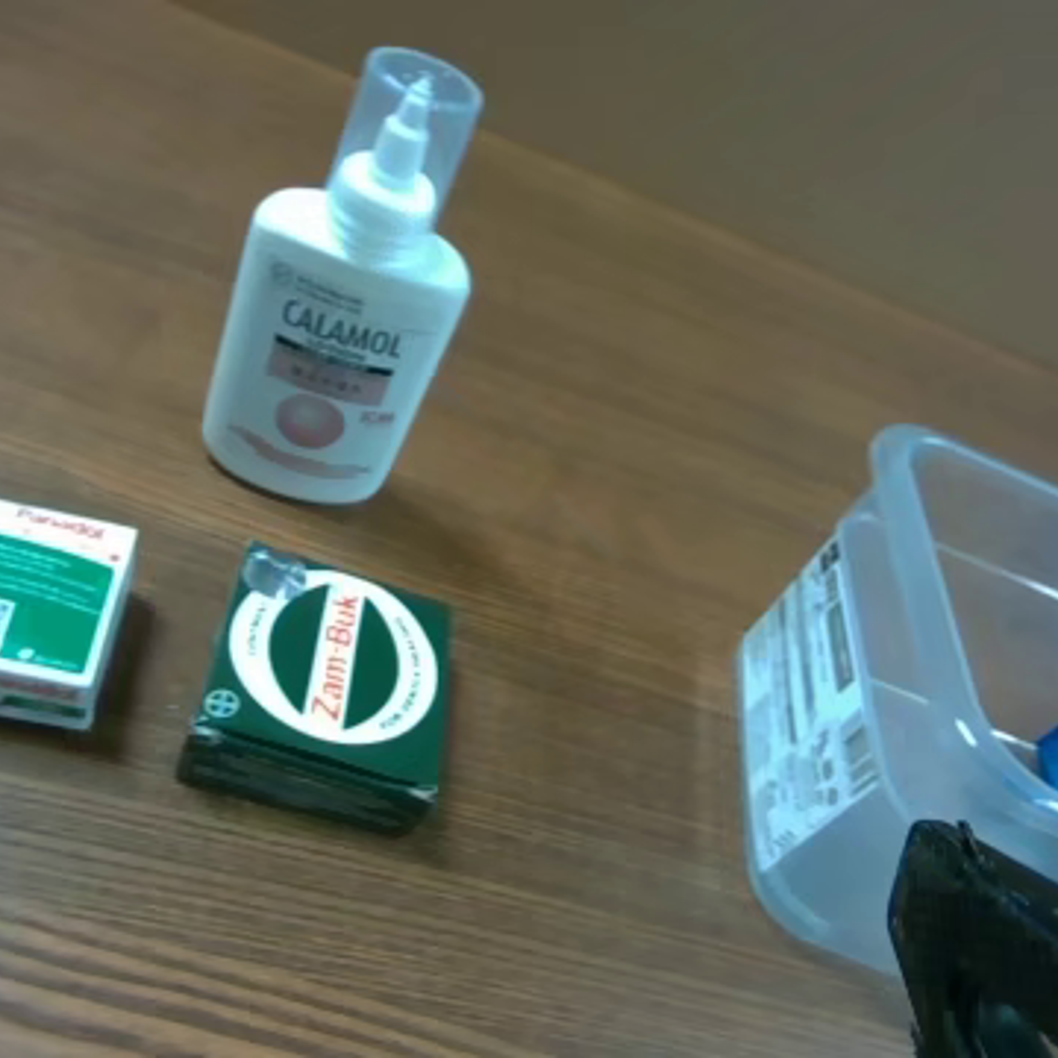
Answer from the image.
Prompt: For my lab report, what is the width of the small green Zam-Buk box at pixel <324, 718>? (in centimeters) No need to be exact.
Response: 6

